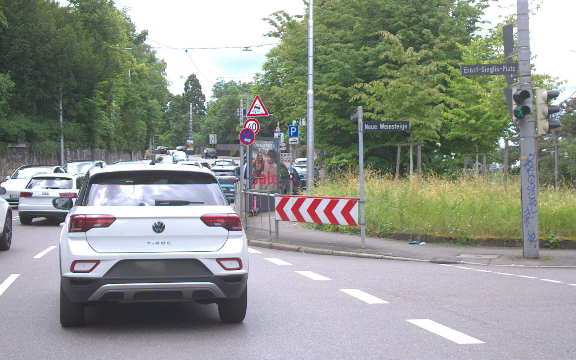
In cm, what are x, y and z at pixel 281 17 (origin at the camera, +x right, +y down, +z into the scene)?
(-18, -656, 4272)

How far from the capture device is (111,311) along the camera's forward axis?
30.7 ft

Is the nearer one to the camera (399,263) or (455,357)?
(455,357)

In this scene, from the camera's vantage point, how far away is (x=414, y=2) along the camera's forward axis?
38.4 meters

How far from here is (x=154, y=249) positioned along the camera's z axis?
8776mm

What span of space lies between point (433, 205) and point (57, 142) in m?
40.5

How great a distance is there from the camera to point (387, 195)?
76.8ft

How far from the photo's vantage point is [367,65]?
3839cm

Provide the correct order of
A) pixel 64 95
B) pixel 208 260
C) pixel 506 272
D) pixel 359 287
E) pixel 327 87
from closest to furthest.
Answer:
pixel 208 260 < pixel 359 287 < pixel 506 272 < pixel 327 87 < pixel 64 95

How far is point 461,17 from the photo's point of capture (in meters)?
37.6

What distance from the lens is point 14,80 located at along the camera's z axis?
5050 cm

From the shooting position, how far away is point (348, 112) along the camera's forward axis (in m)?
39.1

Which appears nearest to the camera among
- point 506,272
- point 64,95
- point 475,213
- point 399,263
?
point 506,272

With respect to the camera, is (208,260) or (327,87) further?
(327,87)

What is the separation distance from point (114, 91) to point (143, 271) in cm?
6288

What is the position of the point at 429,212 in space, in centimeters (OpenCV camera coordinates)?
(310, 79, 2229)

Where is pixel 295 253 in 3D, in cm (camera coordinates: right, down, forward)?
(19, 149, 2010)

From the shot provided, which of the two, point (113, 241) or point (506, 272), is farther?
point (506, 272)

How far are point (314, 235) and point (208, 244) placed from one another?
13.5 metres

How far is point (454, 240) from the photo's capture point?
21120 millimetres

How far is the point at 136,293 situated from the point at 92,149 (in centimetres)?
6106

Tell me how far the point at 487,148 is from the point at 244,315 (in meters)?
32.7

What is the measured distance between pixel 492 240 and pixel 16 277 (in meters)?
10.3
